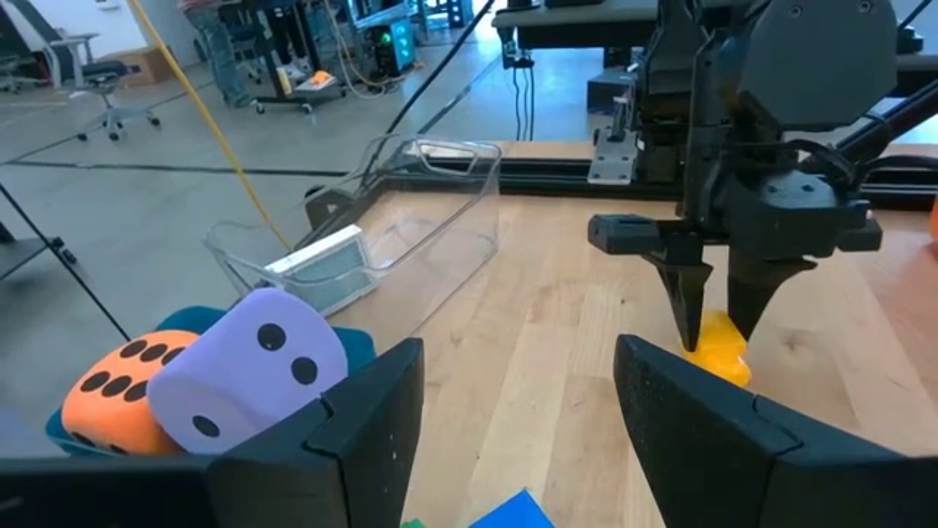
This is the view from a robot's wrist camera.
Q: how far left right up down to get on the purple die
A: The sideways and vertical offset from the gripper's axis to the purple die is 12.1 cm left and 7.8 cm down.
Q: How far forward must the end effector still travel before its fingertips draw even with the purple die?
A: Projected onto the approach axis, the distance from the fingertips to the purple die comes to 12.4 cm.
